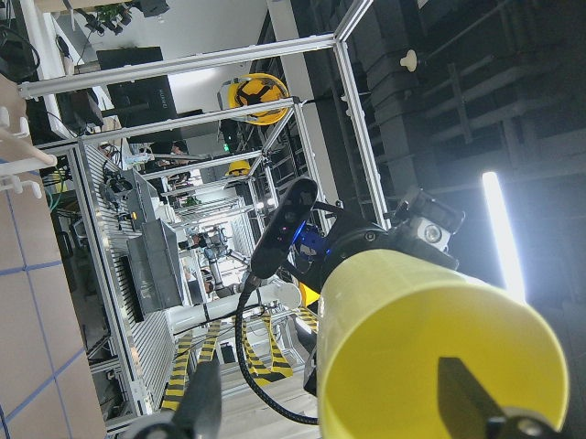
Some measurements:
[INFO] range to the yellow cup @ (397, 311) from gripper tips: 5.6 cm
